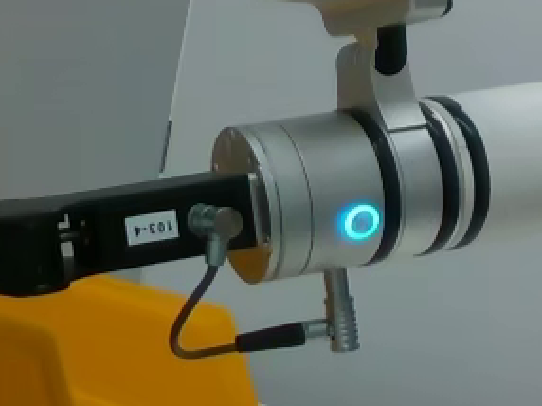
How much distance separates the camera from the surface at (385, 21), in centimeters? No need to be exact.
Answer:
Approximately 41 cm.
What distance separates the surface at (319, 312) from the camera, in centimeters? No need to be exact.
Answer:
Approximately 93 cm.
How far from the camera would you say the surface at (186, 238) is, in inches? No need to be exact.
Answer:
Approximately 15 in.
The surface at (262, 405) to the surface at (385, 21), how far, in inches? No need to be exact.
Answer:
Approximately 21 in.
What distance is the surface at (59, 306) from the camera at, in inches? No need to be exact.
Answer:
Approximately 23 in.
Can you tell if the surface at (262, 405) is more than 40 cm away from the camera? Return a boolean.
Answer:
True
